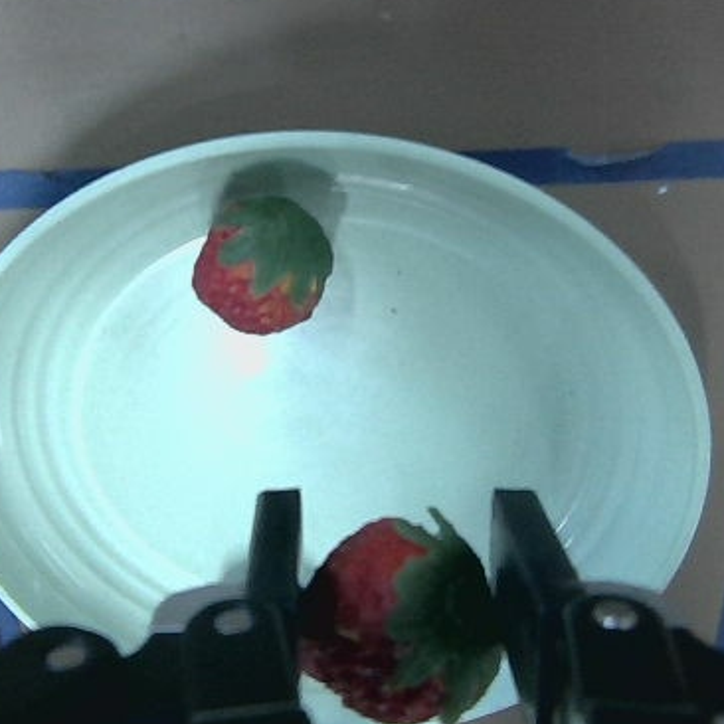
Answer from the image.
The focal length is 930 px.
Prompt: will need to grip the strawberry @ column 400, row 630, how wide is it
1) 67 mm
2) 309 mm
3) 144 mm
4) 31 mm
Response: 4) 31 mm

Prompt: If you measured from the camera, would the plate or the strawberry @ column 400, row 630 be closer?
1) the strawberry
2) the plate
Response: 1) the strawberry

Prompt: What distance separates the strawberry @ column 400, row 630 from the plate @ column 483, row 349?
1) 110 mm
2) 194 mm
Response: 1) 110 mm

